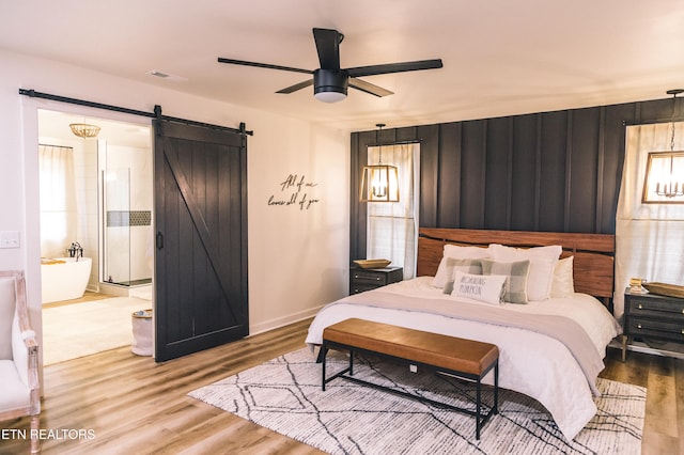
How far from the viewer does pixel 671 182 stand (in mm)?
4184

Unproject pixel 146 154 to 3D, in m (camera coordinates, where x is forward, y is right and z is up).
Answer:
(7.53, -3.31, 1.24)

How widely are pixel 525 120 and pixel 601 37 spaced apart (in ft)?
7.30

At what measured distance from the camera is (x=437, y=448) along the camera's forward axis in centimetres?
270

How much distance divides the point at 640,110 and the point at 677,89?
1.34 ft

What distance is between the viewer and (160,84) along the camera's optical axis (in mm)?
4078

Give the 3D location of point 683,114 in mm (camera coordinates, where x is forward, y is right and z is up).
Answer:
(4246, 3264, 1078)

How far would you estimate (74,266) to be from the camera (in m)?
6.84

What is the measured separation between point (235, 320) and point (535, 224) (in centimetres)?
353

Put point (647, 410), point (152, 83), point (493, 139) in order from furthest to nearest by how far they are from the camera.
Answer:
point (493, 139) → point (152, 83) → point (647, 410)

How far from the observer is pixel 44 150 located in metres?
7.12

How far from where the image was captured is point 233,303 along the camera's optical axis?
4.84m

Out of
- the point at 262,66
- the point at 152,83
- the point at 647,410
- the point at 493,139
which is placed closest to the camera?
the point at 262,66

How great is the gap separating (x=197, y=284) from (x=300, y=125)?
2.43 m

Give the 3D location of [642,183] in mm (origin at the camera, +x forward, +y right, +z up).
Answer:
(4426, 2998, 442)

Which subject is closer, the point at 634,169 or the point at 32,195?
the point at 32,195

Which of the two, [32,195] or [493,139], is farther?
[493,139]

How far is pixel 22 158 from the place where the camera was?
3293 millimetres

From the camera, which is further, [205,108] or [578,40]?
[205,108]

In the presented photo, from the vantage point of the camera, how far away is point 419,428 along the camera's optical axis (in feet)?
9.64

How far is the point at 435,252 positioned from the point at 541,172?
154 centimetres

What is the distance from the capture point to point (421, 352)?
2998 mm

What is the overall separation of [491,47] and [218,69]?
2103mm
